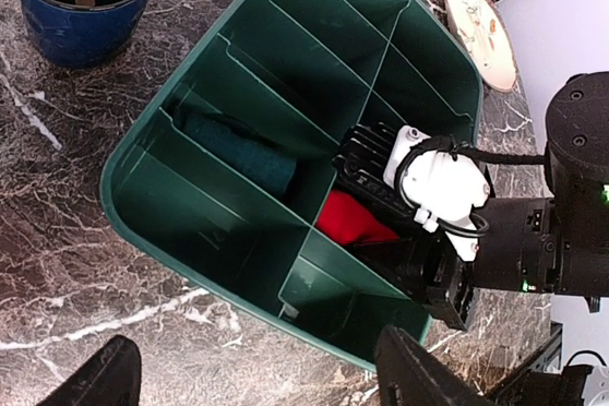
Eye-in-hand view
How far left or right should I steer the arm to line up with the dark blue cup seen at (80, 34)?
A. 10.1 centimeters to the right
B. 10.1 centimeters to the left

B

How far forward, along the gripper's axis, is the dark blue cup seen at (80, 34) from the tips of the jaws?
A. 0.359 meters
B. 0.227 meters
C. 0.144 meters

C

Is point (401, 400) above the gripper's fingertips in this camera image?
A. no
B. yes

A

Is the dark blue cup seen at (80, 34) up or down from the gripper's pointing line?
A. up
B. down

A

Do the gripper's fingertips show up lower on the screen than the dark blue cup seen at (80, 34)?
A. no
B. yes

B

